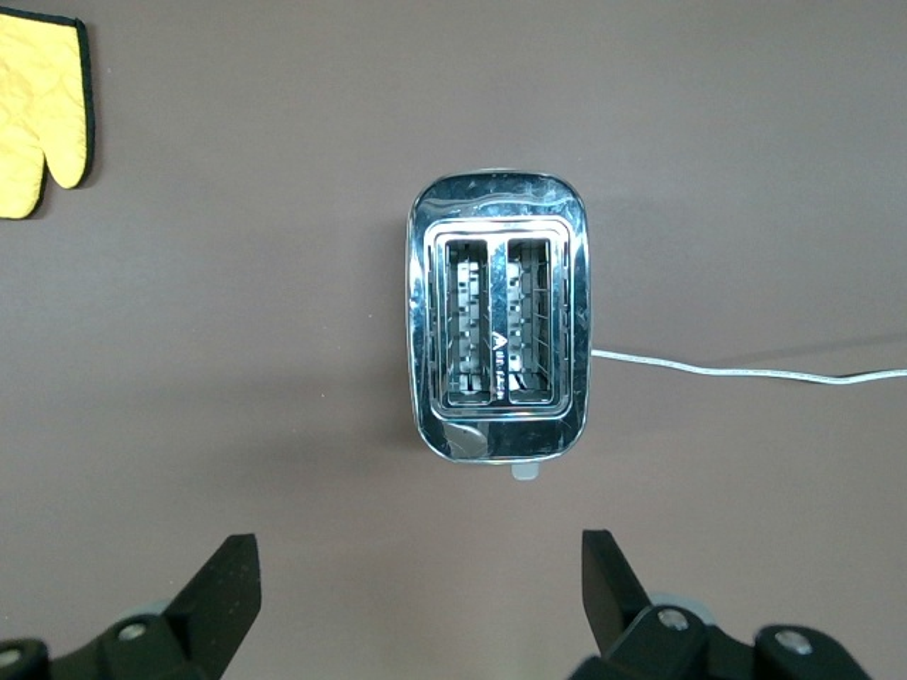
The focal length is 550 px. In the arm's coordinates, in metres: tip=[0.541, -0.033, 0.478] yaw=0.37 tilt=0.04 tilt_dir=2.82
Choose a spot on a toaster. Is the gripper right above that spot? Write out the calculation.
Toaster: at (499, 339)
Going straight down, the gripper lands at: (453, 377)
Offset right in the image ≈ 0.040 m
Offset up in the image ≈ 0.034 m
Image right, in the arm's axes = (cos(yaw), sin(yaw)) = (cos(0.37), sin(0.37)) = (0.932, 0.362)
Image up, in the arm's axes = (-sin(yaw), cos(yaw)) = (-0.362, 0.932)
Move = offset right × image right + offset up × image up = 0.040 × (0.932, 0.362) + 0.034 × (-0.362, 0.932) = (0.025, 0.046) m
Goal = tip + move = (0.541, -0.033) + (0.025, 0.046) = (0.566, 0.013) m
Distance to move = √(0.025² + 0.046²) = 0.052 m
Lined up (within 0.02 m)? 0.052 ≥ 0.02, so no
